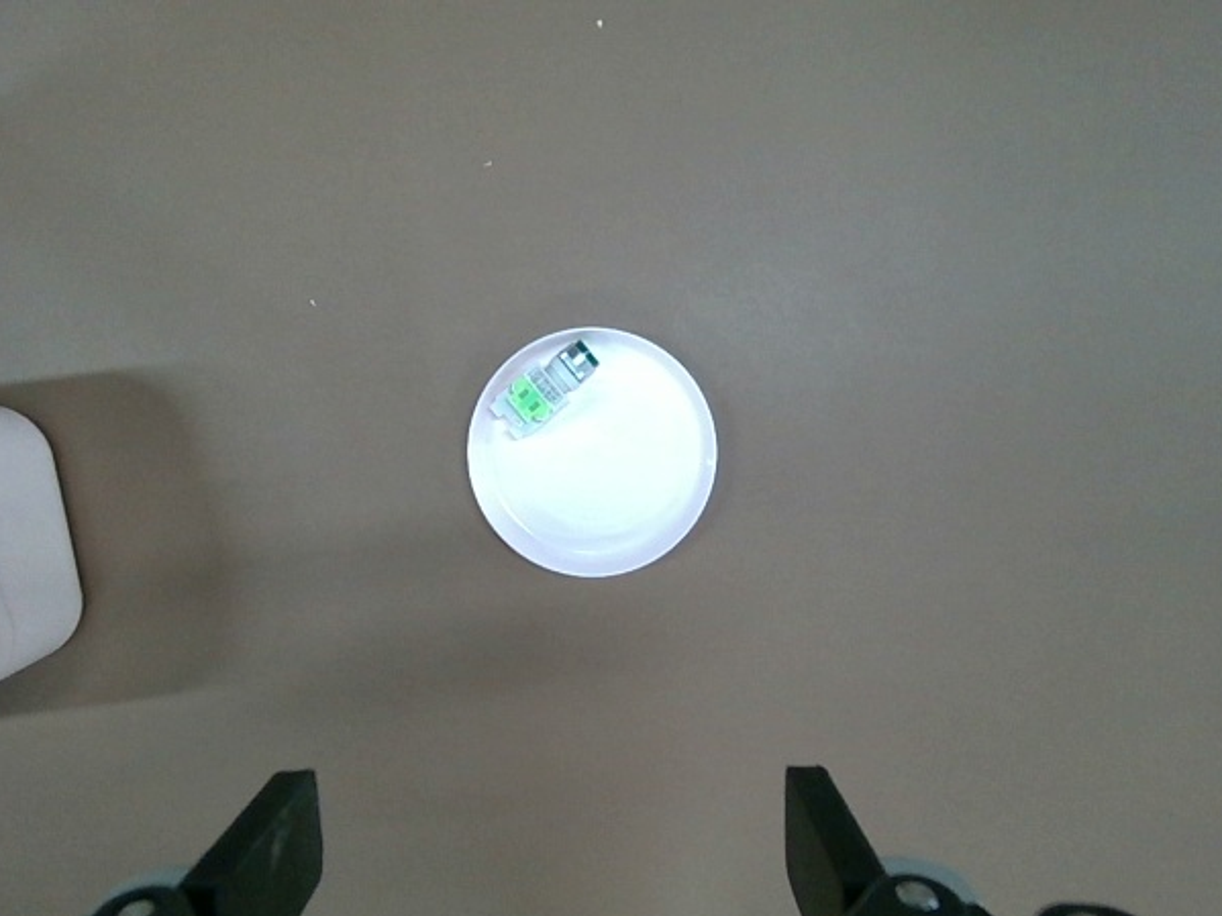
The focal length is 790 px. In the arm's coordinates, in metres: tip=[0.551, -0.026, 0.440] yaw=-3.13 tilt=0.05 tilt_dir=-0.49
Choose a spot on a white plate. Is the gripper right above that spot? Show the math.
White plate: at (621, 513)
Where the gripper would land: (608, 517)
Gap right in the image ≈ 0.009 m
Gap up in the image ≈ 0.003 m
Image right, in the arm's axes = (cos(yaw), sin(yaw)) = (cos(-3.13), sin(-3.13)) = (-1.000, -0.012)
Image up, in the arm's axes = (-sin(yaw), cos(yaw)) = (0.012, -1.000)
Move = gap right × image right + gap up × image up = 0.009 × (-1.000, -0.012) + 0.003 × (0.012, -1.000) = (-0.009, -0.003) m
Goal = tip + move = (0.551, -0.026) + (-0.009, -0.003) = (0.542, -0.029) m
Distance to move = √((-0.009)² + (-0.003)²) = 0.009 m
Lined up (within 0.02 m)? 0.009 < 0.02, so yes
